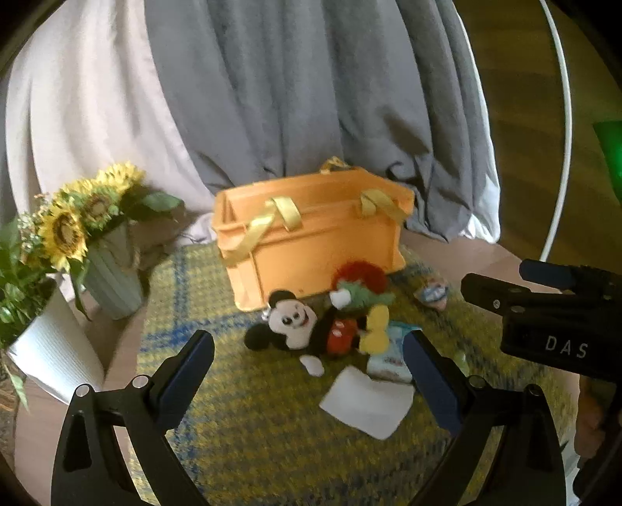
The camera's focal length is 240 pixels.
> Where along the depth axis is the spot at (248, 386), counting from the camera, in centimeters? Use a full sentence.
Seen from the camera, the spot at (248, 386) lies at a depth of 23.9cm.
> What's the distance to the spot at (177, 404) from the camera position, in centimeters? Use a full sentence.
The depth of the spot at (177, 404) is 6.6cm.
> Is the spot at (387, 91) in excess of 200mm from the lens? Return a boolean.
true
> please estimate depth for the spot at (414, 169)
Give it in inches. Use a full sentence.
The spot at (414, 169) lies at roughly 20.0in from the camera.
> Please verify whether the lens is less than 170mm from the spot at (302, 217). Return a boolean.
false
